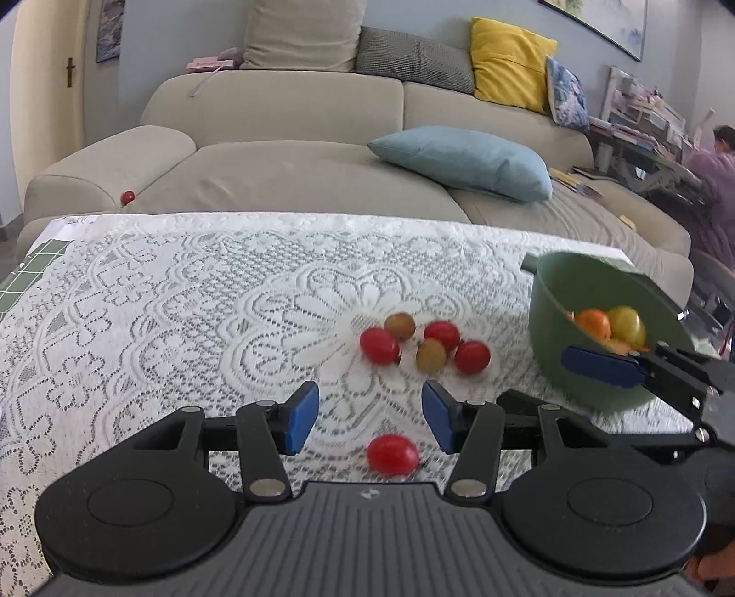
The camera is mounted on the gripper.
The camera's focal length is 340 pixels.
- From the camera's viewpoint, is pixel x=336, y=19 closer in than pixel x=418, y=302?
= no
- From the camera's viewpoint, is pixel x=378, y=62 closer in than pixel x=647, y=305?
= no
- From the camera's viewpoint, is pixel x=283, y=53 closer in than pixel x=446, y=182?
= no
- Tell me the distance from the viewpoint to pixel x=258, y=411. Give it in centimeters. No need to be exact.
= 10
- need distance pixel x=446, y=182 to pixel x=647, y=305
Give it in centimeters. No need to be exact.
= 57
